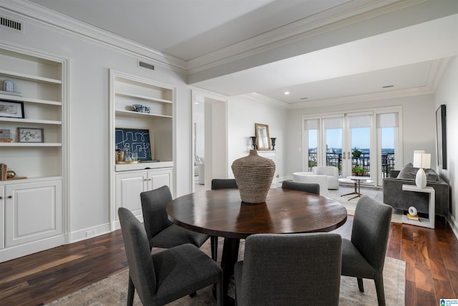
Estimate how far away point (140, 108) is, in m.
3.73
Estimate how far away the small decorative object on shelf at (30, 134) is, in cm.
272.3
